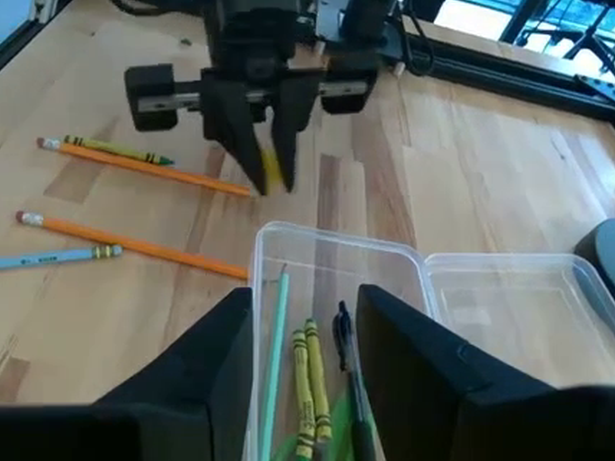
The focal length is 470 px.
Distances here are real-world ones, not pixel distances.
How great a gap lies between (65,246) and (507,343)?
0.329 metres

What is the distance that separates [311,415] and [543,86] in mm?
592

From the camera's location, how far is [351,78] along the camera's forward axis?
35.1cm

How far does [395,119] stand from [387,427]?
0.482 meters

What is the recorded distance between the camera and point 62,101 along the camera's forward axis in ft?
1.324

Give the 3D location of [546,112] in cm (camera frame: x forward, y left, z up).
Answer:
(64.6, -31.3, 15.6)

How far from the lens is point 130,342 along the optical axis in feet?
0.911

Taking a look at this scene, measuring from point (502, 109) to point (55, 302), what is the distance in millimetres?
565

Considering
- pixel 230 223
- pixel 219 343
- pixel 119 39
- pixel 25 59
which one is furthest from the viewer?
pixel 119 39

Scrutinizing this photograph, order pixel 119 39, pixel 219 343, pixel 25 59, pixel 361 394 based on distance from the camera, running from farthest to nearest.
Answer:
pixel 119 39 > pixel 25 59 > pixel 361 394 > pixel 219 343

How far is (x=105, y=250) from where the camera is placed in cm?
31.0

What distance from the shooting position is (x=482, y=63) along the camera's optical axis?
0.671 m

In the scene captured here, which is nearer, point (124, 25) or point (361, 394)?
point (361, 394)

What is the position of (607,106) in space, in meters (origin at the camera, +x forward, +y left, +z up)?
(0.667, -0.401, 0.167)

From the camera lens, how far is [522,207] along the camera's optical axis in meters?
0.486

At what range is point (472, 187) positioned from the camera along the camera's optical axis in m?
0.488

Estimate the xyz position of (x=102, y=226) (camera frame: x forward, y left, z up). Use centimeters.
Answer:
(32.7, 15.0, 0.3)

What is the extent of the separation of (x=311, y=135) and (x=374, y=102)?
117 mm

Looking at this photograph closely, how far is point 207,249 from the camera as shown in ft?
1.120

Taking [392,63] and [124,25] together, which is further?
[392,63]

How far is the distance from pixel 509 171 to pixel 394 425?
495 mm

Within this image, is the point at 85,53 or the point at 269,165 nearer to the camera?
the point at 269,165

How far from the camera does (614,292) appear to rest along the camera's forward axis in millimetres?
406
